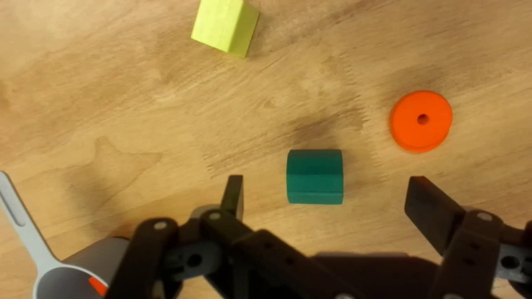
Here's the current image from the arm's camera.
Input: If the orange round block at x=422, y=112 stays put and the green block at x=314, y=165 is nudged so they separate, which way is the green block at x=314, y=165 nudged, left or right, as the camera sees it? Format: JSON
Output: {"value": "left"}
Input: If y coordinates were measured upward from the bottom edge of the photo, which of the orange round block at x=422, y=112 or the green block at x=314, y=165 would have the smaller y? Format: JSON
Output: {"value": "the green block"}
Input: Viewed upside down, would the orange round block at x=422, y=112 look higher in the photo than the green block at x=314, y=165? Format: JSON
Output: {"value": "no"}
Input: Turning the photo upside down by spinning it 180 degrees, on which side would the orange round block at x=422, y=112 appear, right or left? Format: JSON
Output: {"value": "left"}
